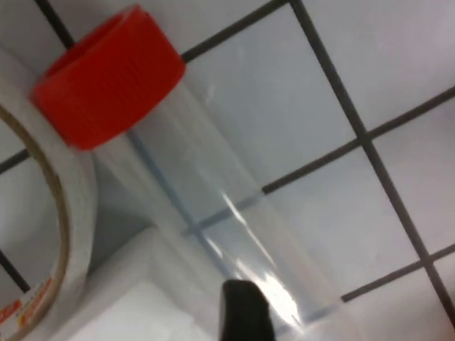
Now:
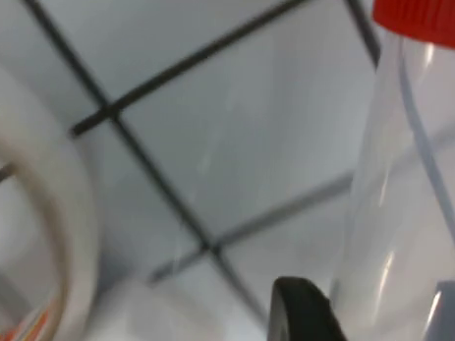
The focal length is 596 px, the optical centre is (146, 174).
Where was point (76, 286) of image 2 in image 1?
[77, 252]
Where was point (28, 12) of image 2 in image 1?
[46, 25]
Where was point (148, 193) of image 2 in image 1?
[140, 180]
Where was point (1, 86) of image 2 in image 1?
[23, 83]
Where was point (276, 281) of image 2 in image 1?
on the gripper
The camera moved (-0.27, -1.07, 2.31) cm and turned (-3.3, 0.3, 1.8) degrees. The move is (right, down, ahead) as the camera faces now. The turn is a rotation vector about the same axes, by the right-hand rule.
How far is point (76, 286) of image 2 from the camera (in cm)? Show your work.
In image 1: (77, 252)
Lens distortion: small
With the camera's turn undone = (77, 252) rotated by (3.3, -0.3, -1.8) degrees = (76, 220)
Disparity in y = 220 − 286 = -66 px
Pixels from centre = 220 − 174 = 46 px
Depth = (focal length × move down − pixels from centre × move ahead) ÷ disparity = (596 × (-1.07) − 46 × 2.31) ÷ (-66) = (-637.72 − 106.26) ÷ (-66) = -743.98 ÷ (-66) = 11.3 cm
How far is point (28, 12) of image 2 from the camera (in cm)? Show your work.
In image 1: (46, 25)
Lens distortion: small
With the camera's turn undone = (46, 25) rotated by (3.3, -0.3, -1.8) degrees = (36, -9)
Disparity in y = -9 − 12 = -21 px
Pixels from centre = -9 − 174 = -183 px
Depth = (focal length × move down − pixels from centre × move ahead) ÷ disparity = (596 × (-1.07) − (-183) × 2.31) ÷ (-21) = (-637.72 − (-422.73)) ÷ (-21) = -214.99 ÷ (-21) = 10.2 cm
